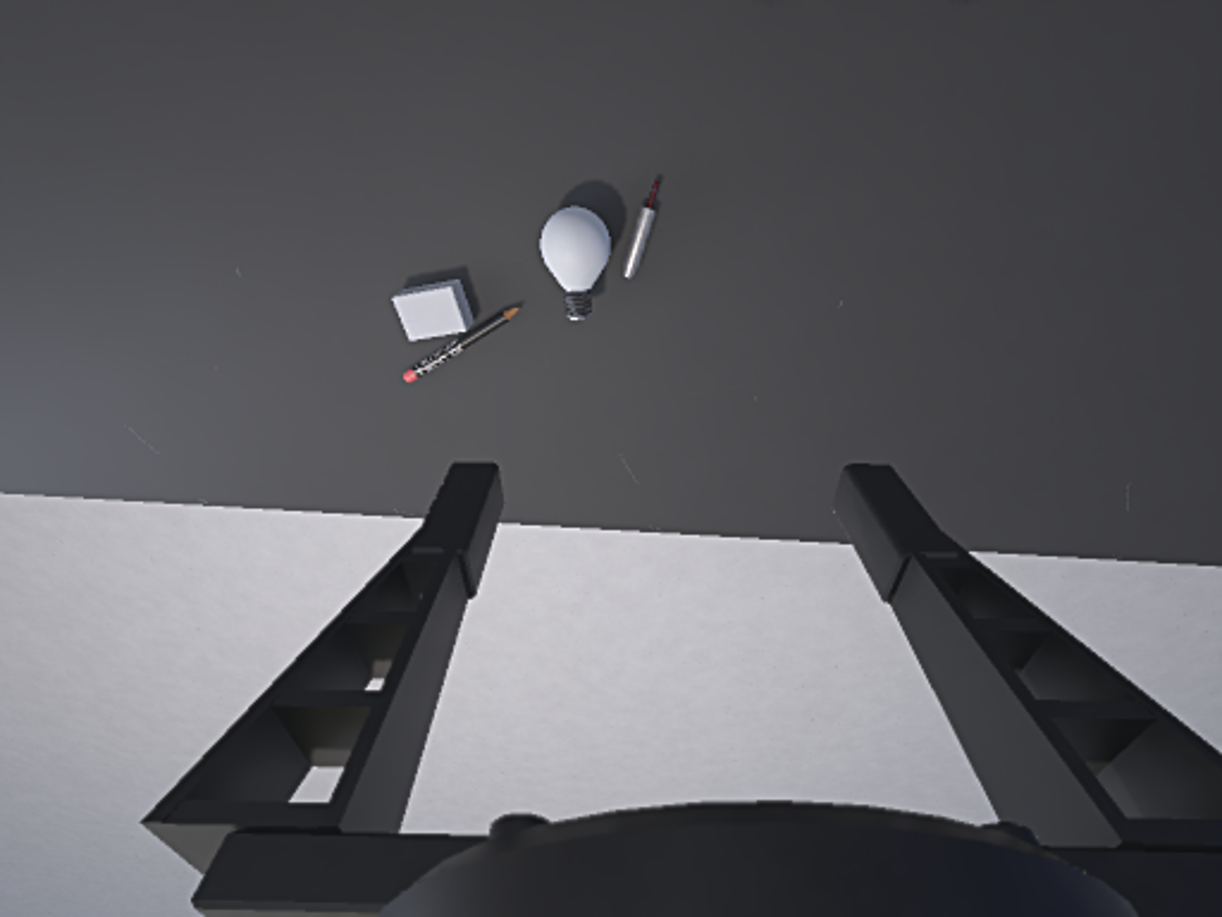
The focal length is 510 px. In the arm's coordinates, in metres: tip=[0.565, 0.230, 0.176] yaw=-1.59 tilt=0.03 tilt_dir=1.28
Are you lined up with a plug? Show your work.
Plug: at (640, 235)
Going straight down, the gripper lands at: (648, 252)
Gap right in the image ≈ -0.005 m
Gap up in the image ≈ 0.012 m
Image right, in the arm's axes = (cos(yaw), sin(yaw)) = (cos(-1.59), sin(-1.59)) = (-0.019, -1.000)
Image up, in the arm's axes = (-sin(yaw), cos(yaw)) = (1.000, -0.019)
Move = gap right * image right + gap up * image up = -0.005 * (-0.019, -1.000) + 0.012 * (1.000, -0.019) = (0.012, 0.005) m
New position = tip + move = (0.565, 0.230) + (0.012, 0.005) = (0.577, 0.235) m
Distance to move = sqrt(0.012^2 + 0.005^2) = 0.013 m
Lined up (within 0.02 m)? 0.013 < 0.02, so yes
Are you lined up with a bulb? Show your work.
Bulb: at (576, 256)
Going straight down, the gripper lands at: (648, 252)
Gap right in the image ≈ -0.039 m
Gap up in the image ≈ 0.006 m
Image right, in the arm's axes = (cos(yaw), sin(yaw)) = (cos(-1.59), sin(-1.59)) = (-0.019, -1.000)
Image up, in the arm's axes = (-sin(yaw), cos(yaw)) = (1.000, -0.019)
Move = gap right * image right + gap up * image up = -0.039 * (-0.019, -1.000) + 0.006 * (1.000, -0.019) = (0.007, 0.039) m
New position = tip + move = (0.565, 0.230) + (0.007, 0.039) = (0.572, 0.269) m
Distance to move = sqrt(0.007^2 + 0.039^2) = 0.040 m
Lined up (within 0.02 m)? 0.040 >= 0.02, so no
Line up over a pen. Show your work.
Pen: at (461, 345)
Going straight down, the gripper lands at: (648, 252)
Gap right in the image ≈ -0.121 m
Gap up in the image ≈ -0.055 m
Image right, in the arm's axes = (cos(yaw), sin(yaw)) = (cos(-1.59), sin(-1.59)) = (-0.019, -1.000)
Image up, in the arm's axes = (-sin(yaw), cos(yaw)) = (1.000, -0.019)
Move = gap right * image right + gap up * image up = -0.121 * (-0.019, -1.000) + (-0.055) * (1.000, -0.019) = (-0.053, 0.122) m
New position = tip + move = (0.565, 0.230) + (-0.053, 0.122) = (0.512, 0.352) m
Distance to move = sqrt((-0.053)^2 + 0.122^2) = 0.133 m
Lined up to begin with (within 0.02 m)? 0.133 >= 0.02, so no
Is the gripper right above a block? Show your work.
Block: at (433, 309)
Going straight down, the gripper lands at: (648, 252)
Gap right in the image ≈ -0.130 m
Gap up in the image ≈ -0.029 m
Image right, in the arm's axes = (cos(yaw), sin(yaw)) = (cos(-1.59), sin(-1.59)) = (-0.019, -1.000)
Image up, in the arm's axes = (-sin(yaw), cos(yaw)) = (1.000, -0.019)
Move = gap right * image right + gap up * image up = -0.130 * (-0.019, -1.000) + (-0.029) * (1.000, -0.019) = (-0.027, 0.131) m
New position = tip + move = (0.565, 0.230) + (-0.027, 0.131) = (0.538, 0.361) m
Distance to move = sqrt((-0.027)^2 + 0.131^2) = 0.134 m
Lined up (within 0.02 m)? 0.134 >= 0.02, so no
